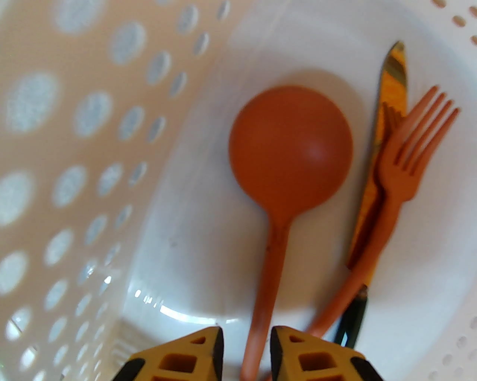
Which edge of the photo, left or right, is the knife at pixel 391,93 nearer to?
right
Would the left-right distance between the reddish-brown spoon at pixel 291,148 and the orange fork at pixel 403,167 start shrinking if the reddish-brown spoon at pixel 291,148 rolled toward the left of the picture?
no
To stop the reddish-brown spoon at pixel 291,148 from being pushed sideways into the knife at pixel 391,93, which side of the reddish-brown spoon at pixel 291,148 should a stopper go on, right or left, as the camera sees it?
right
